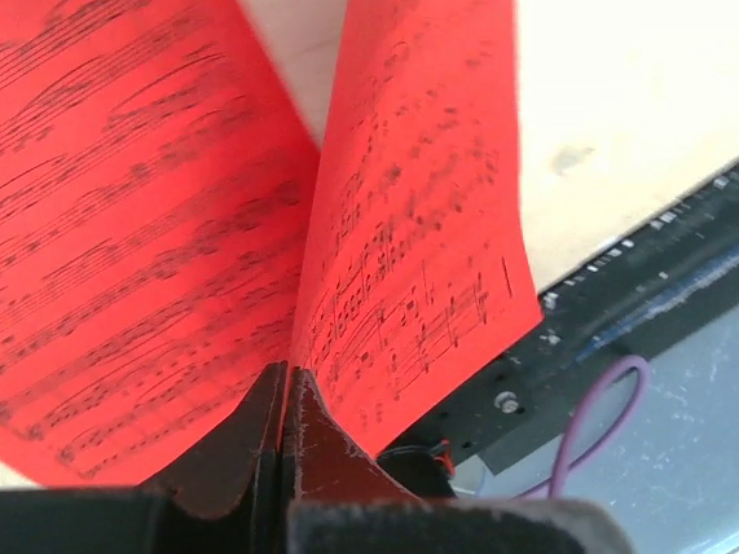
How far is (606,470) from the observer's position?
0.456m

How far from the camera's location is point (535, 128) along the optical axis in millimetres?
259

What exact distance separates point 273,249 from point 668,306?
25.8cm

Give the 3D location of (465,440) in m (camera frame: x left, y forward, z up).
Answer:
(-0.061, 0.364, -0.106)

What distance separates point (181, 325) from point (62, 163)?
0.089m

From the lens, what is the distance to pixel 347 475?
0.077 m

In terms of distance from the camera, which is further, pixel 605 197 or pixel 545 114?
pixel 605 197

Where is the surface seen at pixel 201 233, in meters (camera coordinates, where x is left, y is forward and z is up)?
(0.071, 0.228, 0.018)

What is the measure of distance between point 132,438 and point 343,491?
0.244 meters

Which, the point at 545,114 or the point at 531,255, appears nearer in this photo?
the point at 545,114

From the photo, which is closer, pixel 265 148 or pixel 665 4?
pixel 265 148

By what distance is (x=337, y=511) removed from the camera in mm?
33

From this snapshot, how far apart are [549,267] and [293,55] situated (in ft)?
0.605

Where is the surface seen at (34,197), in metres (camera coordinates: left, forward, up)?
(0.125, 0.195, 0.030)

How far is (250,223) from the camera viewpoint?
0.234 meters

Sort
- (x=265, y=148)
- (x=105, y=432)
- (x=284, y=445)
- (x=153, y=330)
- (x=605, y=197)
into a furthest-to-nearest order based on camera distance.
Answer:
(x=605, y=197) → (x=105, y=432) → (x=153, y=330) → (x=265, y=148) → (x=284, y=445)

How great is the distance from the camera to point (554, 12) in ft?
0.757

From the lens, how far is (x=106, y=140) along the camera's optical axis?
0.637 ft

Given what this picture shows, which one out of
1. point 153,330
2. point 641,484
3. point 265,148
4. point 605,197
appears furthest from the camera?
point 641,484

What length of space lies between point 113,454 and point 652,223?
318 mm

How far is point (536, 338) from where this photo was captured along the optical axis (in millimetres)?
340

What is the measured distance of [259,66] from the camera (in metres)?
0.200

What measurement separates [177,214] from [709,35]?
250 millimetres
